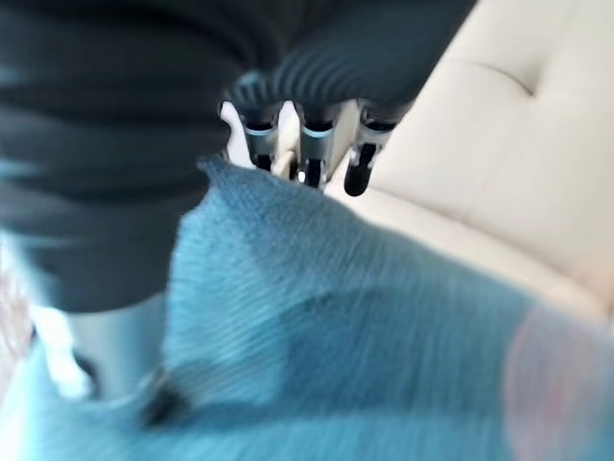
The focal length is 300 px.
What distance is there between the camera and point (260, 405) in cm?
7.4

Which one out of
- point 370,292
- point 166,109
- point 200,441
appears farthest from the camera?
point 370,292

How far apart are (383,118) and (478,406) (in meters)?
0.087

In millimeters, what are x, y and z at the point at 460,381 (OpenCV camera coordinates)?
(45, 36, 81)

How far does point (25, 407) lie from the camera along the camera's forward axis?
66 mm

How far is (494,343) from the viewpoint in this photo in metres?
0.088

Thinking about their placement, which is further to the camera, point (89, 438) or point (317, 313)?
point (317, 313)

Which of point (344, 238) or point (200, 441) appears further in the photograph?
point (344, 238)

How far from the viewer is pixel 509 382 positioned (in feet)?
0.271

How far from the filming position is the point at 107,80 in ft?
0.133

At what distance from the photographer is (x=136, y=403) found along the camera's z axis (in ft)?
0.231

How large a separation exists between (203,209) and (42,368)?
0.058 m

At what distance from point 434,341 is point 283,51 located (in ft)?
0.270

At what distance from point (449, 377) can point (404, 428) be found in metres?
0.019

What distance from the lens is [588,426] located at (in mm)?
86

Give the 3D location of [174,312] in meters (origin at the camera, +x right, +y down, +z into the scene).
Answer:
(-0.033, 0.019, 0.086)

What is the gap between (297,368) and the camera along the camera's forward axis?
0.261 feet

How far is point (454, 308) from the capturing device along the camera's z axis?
93 millimetres

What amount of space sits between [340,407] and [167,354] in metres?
0.046

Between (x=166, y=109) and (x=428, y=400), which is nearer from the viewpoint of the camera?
(x=166, y=109)

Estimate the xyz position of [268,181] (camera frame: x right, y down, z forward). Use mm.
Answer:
(-9, -23, 108)

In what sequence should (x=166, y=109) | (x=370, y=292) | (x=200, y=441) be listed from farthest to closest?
(x=370, y=292), (x=200, y=441), (x=166, y=109)
